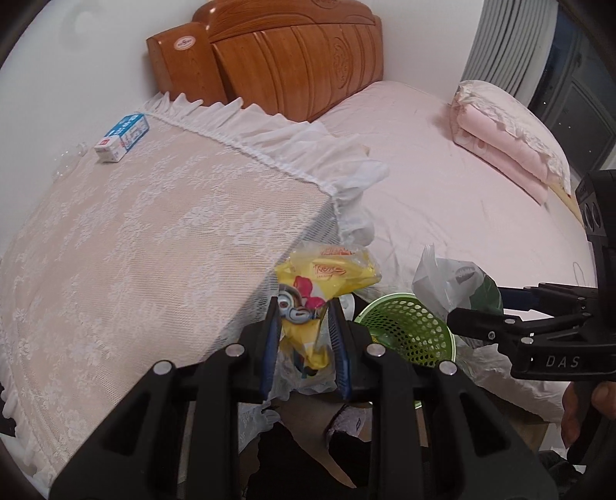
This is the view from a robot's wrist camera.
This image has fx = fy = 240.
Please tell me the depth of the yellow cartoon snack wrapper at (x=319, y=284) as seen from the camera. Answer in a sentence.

The distance between the camera and the yellow cartoon snack wrapper at (x=319, y=284) comes out to 11cm.

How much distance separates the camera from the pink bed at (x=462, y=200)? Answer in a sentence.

The z-distance from the camera to the pink bed at (x=462, y=200) is 70cm.

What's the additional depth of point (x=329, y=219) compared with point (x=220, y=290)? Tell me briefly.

Point (x=329, y=219) is farther from the camera than point (x=220, y=290) by 7cm.

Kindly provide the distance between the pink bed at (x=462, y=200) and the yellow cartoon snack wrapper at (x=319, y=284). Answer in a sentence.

distance from the pink bed at (x=462, y=200) to the yellow cartoon snack wrapper at (x=319, y=284) is roughly 84cm

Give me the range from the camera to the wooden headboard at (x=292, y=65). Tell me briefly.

The wooden headboard at (x=292, y=65) is at a depth of 61cm.

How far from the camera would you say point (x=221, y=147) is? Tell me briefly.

Point (x=221, y=147) is at a depth of 30cm.

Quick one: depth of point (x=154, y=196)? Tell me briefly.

The estimated depth of point (x=154, y=196) from the camera is 26cm.

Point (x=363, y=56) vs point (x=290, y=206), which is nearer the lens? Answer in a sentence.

Of point (x=363, y=56) and point (x=290, y=206), the shallower in depth is point (x=290, y=206).

